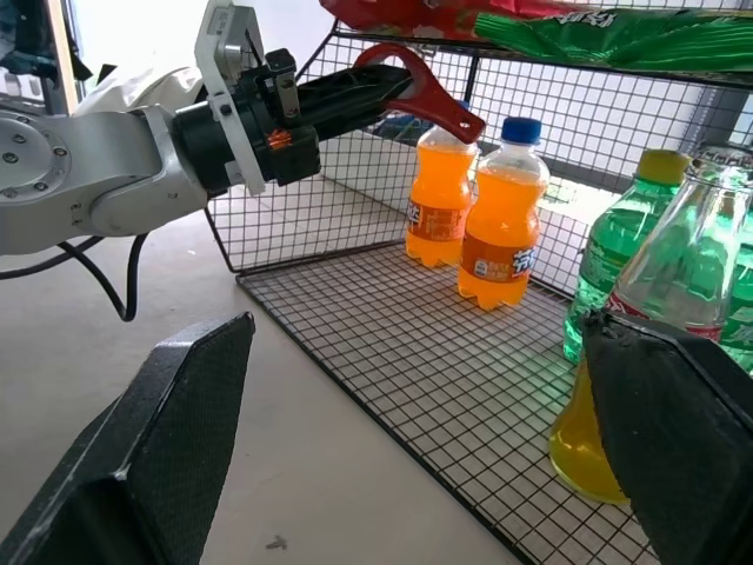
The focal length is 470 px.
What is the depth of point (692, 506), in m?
0.065
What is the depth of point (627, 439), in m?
0.080
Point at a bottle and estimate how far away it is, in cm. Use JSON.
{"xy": [500, 238], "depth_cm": 38.4}
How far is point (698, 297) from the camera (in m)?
0.204
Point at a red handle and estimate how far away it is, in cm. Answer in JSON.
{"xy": [430, 102], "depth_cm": 28.9}
